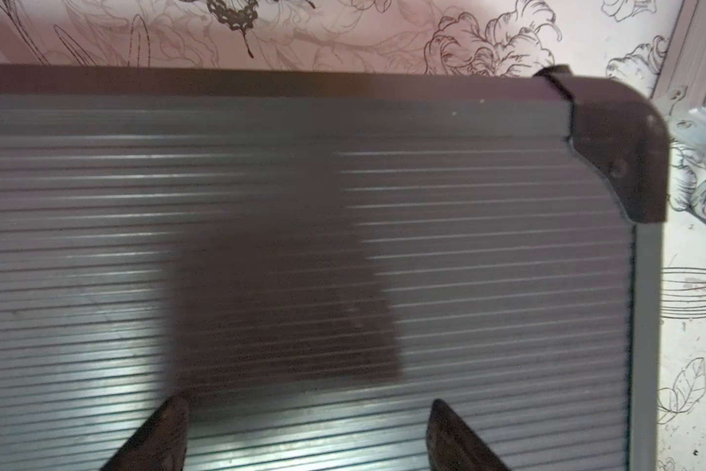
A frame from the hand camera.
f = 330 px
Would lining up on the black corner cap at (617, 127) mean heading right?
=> yes
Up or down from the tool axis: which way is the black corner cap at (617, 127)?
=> up
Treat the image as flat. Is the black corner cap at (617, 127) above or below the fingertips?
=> above
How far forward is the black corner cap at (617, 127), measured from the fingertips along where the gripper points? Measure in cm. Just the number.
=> 5.1
